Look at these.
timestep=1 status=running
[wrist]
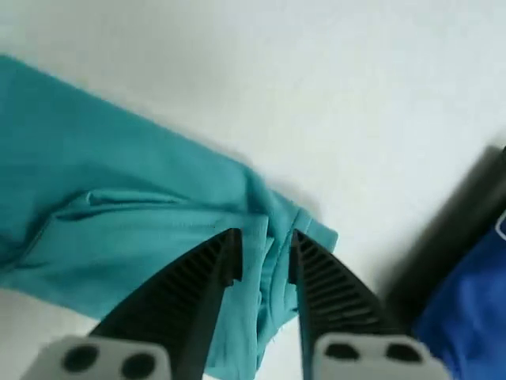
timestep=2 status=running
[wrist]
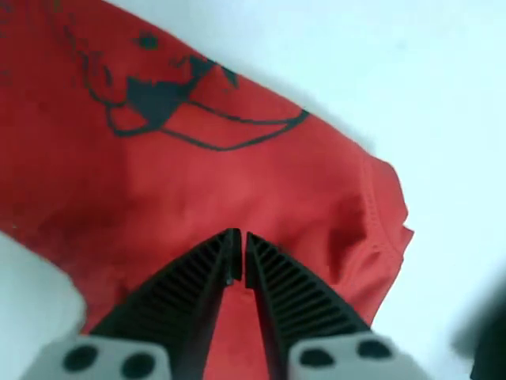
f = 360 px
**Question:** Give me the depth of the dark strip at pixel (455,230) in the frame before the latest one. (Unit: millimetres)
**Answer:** The dark strip at pixel (455,230) in the frame before the latest one appears at a camera distance of 220 millimetres.

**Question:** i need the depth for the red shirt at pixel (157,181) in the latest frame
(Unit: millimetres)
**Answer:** Measured from the camera, the red shirt at pixel (157,181) in the latest frame is 191 millimetres away.

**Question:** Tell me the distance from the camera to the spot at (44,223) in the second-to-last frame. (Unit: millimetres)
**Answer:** The spot at (44,223) in the second-to-last frame is at a depth of 188 millimetres.

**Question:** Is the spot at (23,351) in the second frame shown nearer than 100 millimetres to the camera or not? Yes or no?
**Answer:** No

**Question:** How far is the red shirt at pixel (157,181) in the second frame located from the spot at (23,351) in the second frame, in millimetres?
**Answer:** Going straight from the red shirt at pixel (157,181) in the second frame to the spot at (23,351) in the second frame covers 138 millimetres.

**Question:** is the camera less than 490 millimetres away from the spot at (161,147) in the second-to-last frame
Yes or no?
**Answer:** Yes

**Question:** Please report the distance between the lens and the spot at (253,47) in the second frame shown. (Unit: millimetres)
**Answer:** The spot at (253,47) in the second frame shown is at a depth of 193 millimetres.

